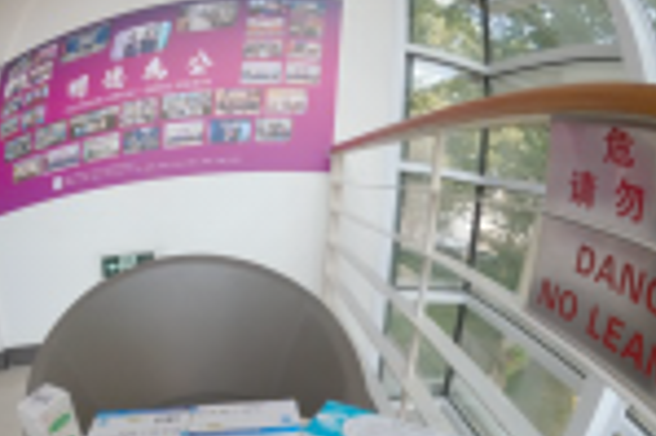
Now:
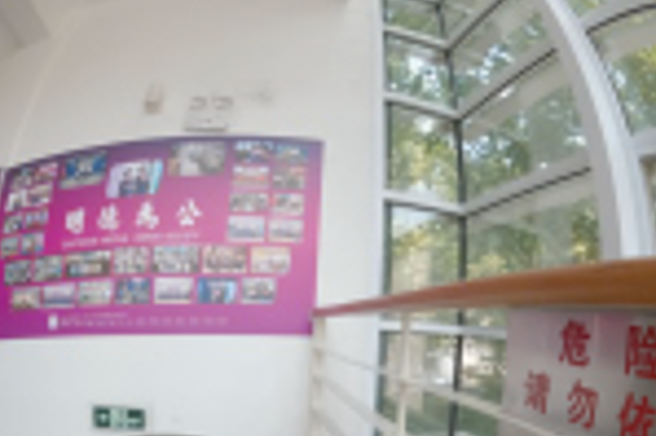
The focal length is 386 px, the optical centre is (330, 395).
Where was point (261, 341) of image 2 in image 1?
[276, 177]
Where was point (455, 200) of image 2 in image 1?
[479, 61]
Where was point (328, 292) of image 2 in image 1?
[346, 131]
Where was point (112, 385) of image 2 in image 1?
[121, 233]
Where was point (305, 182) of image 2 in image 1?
[323, 32]
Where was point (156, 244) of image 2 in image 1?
[165, 93]
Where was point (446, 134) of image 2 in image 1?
[471, 6]
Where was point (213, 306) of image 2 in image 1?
[226, 146]
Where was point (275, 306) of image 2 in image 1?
[291, 143]
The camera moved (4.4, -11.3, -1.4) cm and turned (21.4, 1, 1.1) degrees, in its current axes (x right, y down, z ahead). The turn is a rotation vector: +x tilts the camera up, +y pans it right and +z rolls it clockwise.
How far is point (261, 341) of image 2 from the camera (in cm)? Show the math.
Match in image 1: (276, 177)
Lens distortion: too large to triangulate
Depth by eye ≈ 206.8 cm
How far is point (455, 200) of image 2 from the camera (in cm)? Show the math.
Match in image 1: (479, 61)
Lens distortion: too large to triangulate
Depth by eye ≈ 225.3 cm
